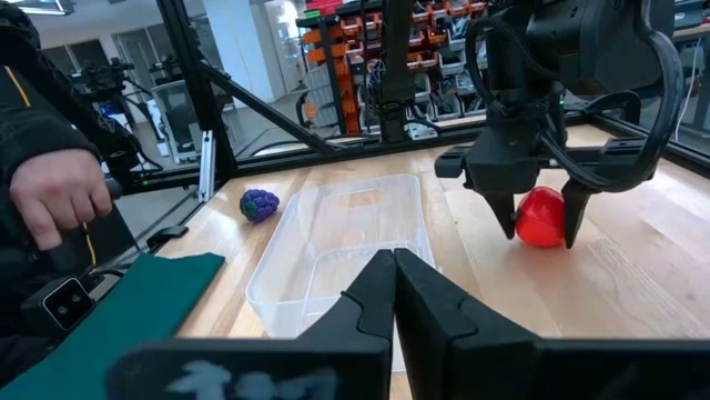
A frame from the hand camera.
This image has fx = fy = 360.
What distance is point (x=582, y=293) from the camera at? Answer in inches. About 12.2 in
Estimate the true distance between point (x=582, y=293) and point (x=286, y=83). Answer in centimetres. About 482.7 cm
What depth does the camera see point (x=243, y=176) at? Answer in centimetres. About 75.4 cm
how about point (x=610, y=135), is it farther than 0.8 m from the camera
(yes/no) No
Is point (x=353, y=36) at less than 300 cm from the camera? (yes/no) Yes
